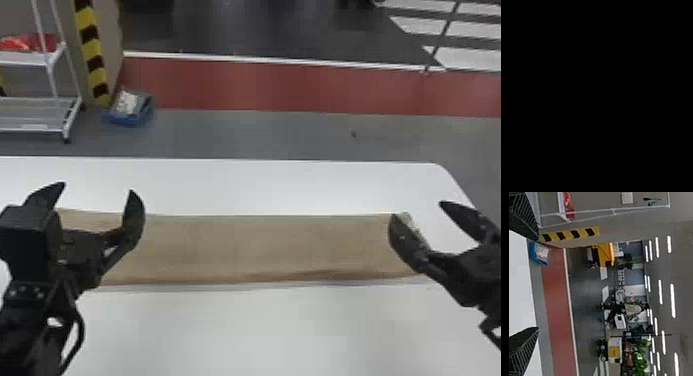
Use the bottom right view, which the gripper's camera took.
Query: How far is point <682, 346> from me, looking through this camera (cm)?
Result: Approximately 520.0 centimeters.
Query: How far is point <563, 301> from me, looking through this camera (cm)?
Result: Approximately 284.9 centimeters.
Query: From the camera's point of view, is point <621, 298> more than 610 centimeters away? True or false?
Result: True.
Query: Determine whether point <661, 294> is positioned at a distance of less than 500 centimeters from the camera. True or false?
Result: False.
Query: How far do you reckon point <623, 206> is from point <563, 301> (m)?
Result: Approximately 1.761 meters.
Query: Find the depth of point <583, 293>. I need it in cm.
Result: Approximately 408.8 centimeters.
